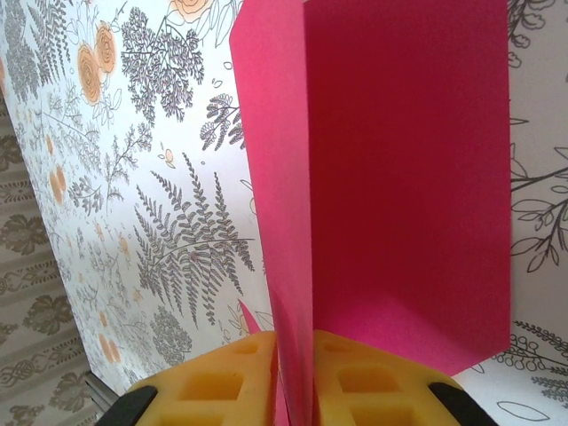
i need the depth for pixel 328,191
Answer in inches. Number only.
4
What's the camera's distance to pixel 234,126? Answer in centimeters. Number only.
15
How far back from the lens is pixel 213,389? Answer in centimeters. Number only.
7
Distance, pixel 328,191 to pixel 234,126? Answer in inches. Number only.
3
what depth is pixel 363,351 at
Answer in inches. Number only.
3
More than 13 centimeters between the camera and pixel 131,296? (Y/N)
Y
